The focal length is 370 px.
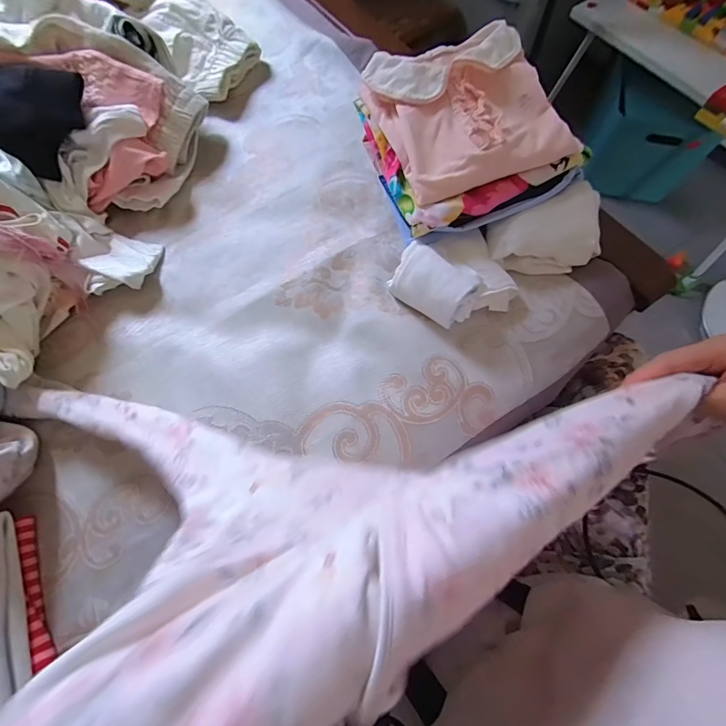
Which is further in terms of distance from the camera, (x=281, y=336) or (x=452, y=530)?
(x=281, y=336)

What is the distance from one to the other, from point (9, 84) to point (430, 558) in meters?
0.67

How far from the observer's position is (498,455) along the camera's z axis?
23.7 centimetres

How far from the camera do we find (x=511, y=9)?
3.071 feet

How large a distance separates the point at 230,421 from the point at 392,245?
0.30 meters

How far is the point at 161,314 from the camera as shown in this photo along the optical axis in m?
0.48

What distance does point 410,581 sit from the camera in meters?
0.17

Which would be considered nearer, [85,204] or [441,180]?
[441,180]

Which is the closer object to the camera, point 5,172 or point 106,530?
point 106,530

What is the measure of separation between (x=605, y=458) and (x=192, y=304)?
0.46 m

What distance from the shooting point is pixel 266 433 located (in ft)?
1.35

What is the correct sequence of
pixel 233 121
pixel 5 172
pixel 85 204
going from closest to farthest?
pixel 5 172
pixel 85 204
pixel 233 121

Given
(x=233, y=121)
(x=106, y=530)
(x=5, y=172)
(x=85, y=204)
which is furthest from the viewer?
(x=233, y=121)

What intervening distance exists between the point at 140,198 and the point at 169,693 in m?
0.57

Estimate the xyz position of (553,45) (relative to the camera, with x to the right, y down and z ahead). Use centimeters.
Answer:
(47.2, -78.4, 92.4)

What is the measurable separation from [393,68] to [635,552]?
63.9 centimetres

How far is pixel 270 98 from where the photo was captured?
0.60m

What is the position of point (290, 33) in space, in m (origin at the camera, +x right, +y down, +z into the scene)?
(-0.122, -0.552, 0.626)

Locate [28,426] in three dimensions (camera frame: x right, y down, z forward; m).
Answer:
(-0.379, 0.072, 0.424)

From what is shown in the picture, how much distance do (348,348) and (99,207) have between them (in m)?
0.40

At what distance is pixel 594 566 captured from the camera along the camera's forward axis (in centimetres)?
43.0

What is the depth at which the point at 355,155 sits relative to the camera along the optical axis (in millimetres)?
542

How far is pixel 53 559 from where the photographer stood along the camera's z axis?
1.247 feet
